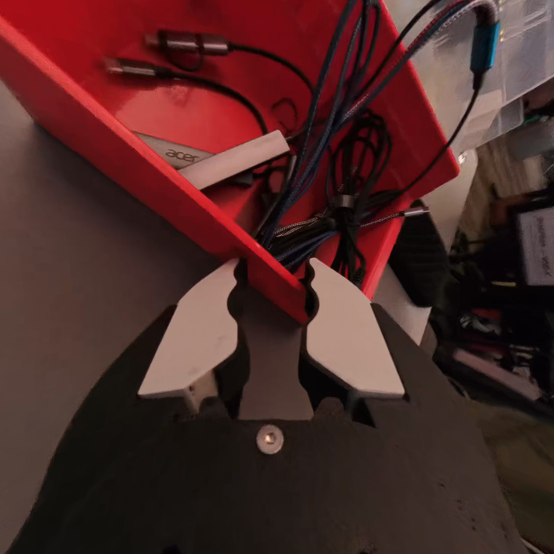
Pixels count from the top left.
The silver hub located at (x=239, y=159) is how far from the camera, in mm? 188 millimeters
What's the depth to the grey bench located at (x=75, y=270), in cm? 15.1 centimeters
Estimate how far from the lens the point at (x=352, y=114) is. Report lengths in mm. 154 millimeters
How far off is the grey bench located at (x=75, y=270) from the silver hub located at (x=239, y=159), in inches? 5.5 inches
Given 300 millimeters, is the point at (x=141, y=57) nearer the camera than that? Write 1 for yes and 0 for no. 1
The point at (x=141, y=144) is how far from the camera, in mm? 94 millimeters
